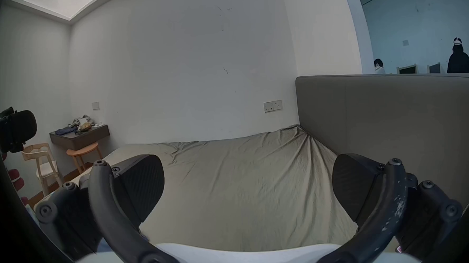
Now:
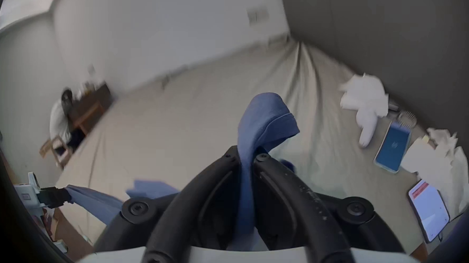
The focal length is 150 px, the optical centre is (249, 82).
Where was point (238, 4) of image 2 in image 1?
[258, 92]
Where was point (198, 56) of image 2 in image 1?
[212, 133]
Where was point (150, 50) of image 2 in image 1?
[163, 114]
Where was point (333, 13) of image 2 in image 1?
[352, 128]
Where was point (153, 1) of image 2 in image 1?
[177, 67]
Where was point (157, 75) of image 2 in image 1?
[165, 139]
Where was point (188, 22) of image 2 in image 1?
[208, 99]
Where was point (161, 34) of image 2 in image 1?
[179, 103]
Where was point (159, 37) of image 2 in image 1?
[176, 104]
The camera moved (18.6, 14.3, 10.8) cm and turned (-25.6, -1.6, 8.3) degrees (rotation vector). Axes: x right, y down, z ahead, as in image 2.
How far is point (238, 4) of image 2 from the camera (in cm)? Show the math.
Match in image 1: (258, 92)
Lens distortion: too large to triangulate
Depth by eye ≈ 117.8 cm
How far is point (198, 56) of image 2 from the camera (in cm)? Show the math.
Match in image 1: (212, 133)
Lens distortion: small
With the camera's turn undone = (212, 133) rotated by (25.6, 1.6, -8.3) degrees = (221, 68)
Parallax in x = 221 - 198 = 23 px
Pixels from centre = 221 - 249 = -28 px
Depth = (focal length · move right - pixels from centre · move ahead) / parallax = (150 · 18.6 - (-28) · 10.8) / 23 = (2790 - (-302.4)) / 23 = 3092.4 / 23 = 134.5 cm
